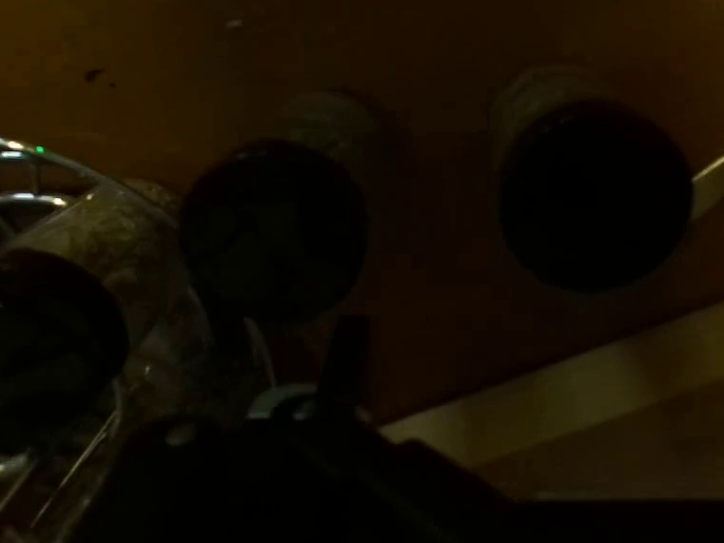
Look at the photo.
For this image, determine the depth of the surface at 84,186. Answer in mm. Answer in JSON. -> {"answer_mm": 259}
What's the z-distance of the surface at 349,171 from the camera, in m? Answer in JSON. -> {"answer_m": 0.175}
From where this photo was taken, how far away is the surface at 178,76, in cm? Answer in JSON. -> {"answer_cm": 24.9}
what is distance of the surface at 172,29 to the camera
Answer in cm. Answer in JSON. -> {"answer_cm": 24.2}
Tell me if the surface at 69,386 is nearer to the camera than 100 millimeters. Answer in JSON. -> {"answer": false}
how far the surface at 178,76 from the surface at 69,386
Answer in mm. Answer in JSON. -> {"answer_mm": 122}
